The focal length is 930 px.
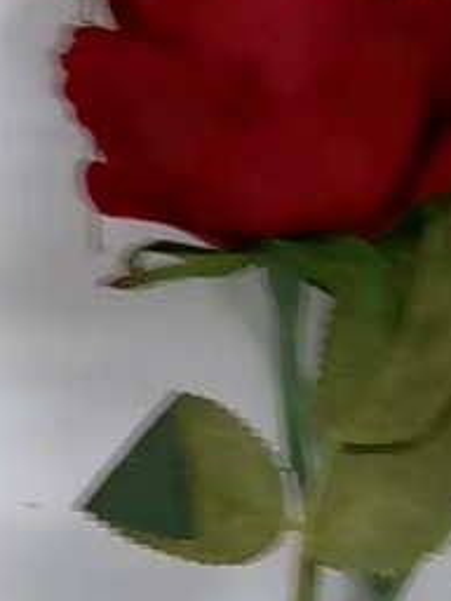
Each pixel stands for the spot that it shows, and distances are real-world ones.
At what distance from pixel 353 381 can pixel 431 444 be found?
0.022 metres

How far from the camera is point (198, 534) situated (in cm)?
16.9

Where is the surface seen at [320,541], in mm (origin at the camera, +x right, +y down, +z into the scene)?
(19, 48, 178)

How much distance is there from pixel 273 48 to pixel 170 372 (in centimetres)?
11.4

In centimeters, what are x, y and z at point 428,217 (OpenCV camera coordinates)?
(4.2, -1.7, 19.4)

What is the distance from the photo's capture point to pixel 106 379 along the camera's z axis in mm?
259

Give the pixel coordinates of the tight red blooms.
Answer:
(266, 41)

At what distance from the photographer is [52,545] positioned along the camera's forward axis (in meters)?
0.255

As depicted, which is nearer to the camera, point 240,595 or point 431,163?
point 431,163

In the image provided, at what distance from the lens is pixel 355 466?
179 millimetres

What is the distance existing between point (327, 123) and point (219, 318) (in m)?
0.101

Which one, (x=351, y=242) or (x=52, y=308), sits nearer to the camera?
(x=351, y=242)

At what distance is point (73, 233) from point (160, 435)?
0.105 meters

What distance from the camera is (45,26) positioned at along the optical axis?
0.880 feet

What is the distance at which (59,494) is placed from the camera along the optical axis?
25.6 cm

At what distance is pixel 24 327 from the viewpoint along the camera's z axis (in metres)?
0.261

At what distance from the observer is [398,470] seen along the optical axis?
176mm
